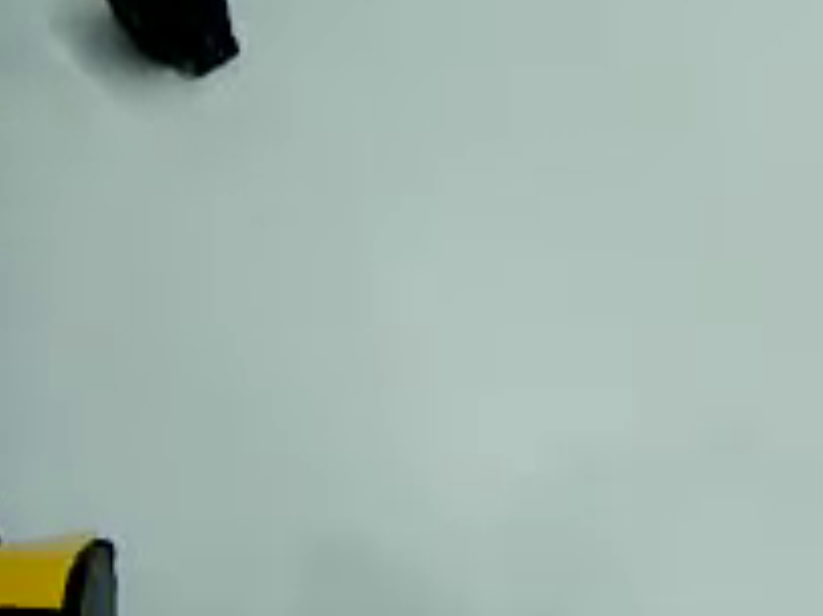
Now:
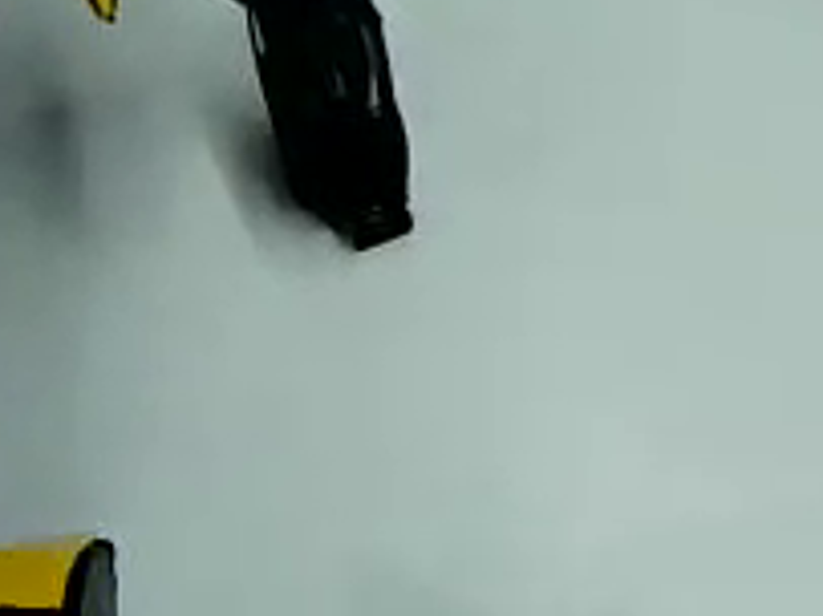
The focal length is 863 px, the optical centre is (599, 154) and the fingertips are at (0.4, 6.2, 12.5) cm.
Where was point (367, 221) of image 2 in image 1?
[202, 51]
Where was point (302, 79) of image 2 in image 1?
out of view
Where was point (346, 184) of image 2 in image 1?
[179, 23]
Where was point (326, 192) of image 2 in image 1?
[163, 36]
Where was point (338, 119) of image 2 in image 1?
out of view
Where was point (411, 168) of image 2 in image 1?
[231, 5]
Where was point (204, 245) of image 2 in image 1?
[63, 110]
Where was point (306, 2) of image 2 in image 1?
out of view
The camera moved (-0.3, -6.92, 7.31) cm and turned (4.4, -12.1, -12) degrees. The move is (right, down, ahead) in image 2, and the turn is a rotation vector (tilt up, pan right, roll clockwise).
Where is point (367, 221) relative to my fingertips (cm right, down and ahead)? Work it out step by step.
Match in image 1: (202, 51)
Lens distortion: too large to triangulate
Depth by eye: about 30.7 cm
Right of the camera: about -8.5 cm
Down from the camera: about 2.5 cm
Offset = (right, down, depth) - fingertips = (-8.5, 2.5, 30.7) - (0.4, 6.2, 12.5) = (-8.9, -3.7, 18.2) cm
Between the fingers? no
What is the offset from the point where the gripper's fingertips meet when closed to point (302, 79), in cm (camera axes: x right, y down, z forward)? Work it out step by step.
Match in image 1: out of view, so can't triangulate
Depth by eye: about 29.3 cm
Right of the camera: about -10.6 cm
Down from the camera: about -2.7 cm
Offset = (right, down, depth) - fingertips = (-10.6, -2.7, 29.3) - (0.4, 6.2, 12.5) = (-11.0, -8.9, 16.8) cm
Between the fingers? no
